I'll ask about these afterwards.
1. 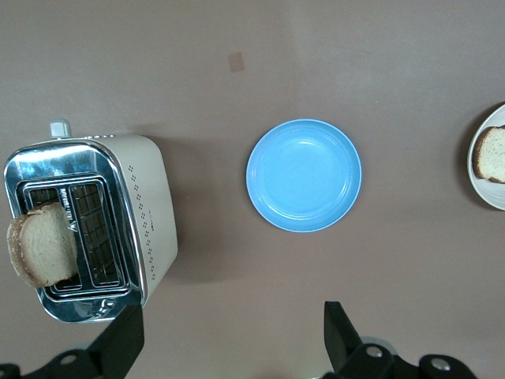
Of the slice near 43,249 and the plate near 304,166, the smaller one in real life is the slice.
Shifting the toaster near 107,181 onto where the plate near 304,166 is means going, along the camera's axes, 10.5 inches to the right, 1.3 inches up and 6.5 inches forward.
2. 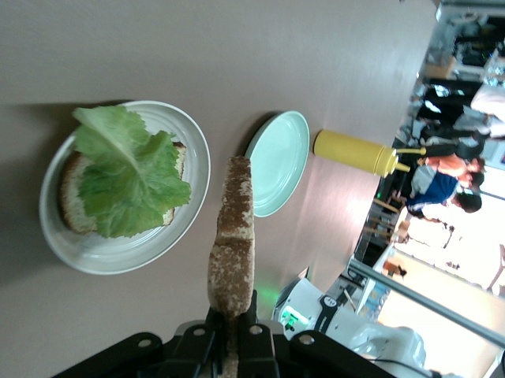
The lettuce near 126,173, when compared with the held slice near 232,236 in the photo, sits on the left.
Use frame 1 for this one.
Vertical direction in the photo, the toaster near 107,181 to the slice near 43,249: down.
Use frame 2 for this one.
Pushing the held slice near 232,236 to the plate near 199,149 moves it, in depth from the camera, farther
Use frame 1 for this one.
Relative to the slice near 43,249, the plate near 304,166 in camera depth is farther.
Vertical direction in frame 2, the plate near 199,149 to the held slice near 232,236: down.
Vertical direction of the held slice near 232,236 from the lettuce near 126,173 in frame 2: down
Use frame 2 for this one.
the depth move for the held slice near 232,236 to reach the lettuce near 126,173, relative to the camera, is farther
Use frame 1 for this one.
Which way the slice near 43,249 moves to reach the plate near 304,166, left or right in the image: right.
